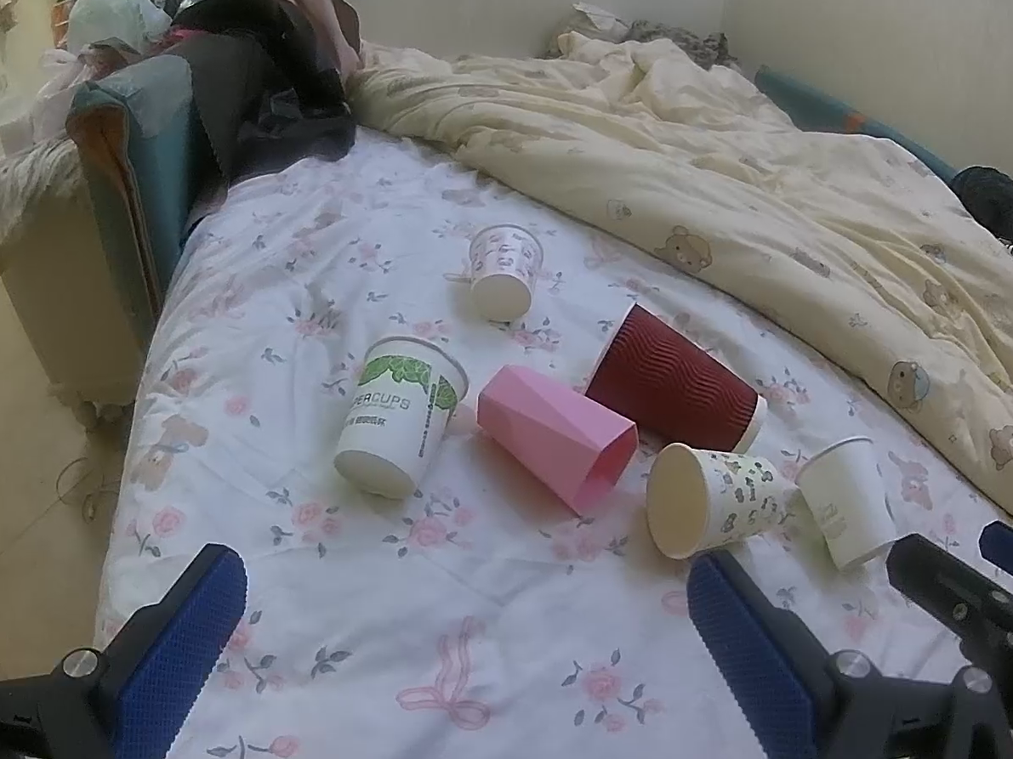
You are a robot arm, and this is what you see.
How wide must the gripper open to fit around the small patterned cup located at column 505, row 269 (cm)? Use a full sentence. The span of the small patterned cup located at column 505, row 269 from edge to edge is 5.8 cm.
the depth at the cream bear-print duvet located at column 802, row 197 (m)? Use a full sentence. The cream bear-print duvet located at column 802, row 197 lies at roughly 0.669 m from the camera.
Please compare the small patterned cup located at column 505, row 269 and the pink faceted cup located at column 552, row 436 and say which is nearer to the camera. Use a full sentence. When the small patterned cup located at column 505, row 269 and the pink faceted cup located at column 552, row 436 are compared by distance to the camera, the closer is the pink faceted cup.
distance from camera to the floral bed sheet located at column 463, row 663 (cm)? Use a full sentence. Looking through the camera, the floral bed sheet located at column 463, row 663 is about 24.8 cm away.
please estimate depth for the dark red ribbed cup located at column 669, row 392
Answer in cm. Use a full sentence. From the lens, the dark red ribbed cup located at column 669, row 392 is about 34.9 cm away.
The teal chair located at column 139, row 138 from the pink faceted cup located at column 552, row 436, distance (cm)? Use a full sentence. The distance from the teal chair located at column 139, row 138 to the pink faceted cup located at column 552, row 436 is 43.8 cm.
